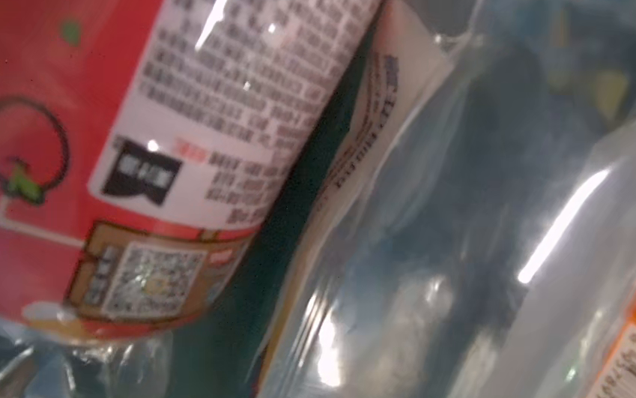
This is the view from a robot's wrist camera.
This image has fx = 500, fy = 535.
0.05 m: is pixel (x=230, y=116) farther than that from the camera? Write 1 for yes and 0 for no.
1
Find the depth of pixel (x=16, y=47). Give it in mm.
Approx. 71 mm.
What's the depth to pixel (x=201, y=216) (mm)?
Approx. 80 mm.
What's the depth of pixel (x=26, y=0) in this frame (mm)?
Approx. 70 mm.
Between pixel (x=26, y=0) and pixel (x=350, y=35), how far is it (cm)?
Approx. 4.4 cm.
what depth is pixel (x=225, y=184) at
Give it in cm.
Approx. 7.9 cm.
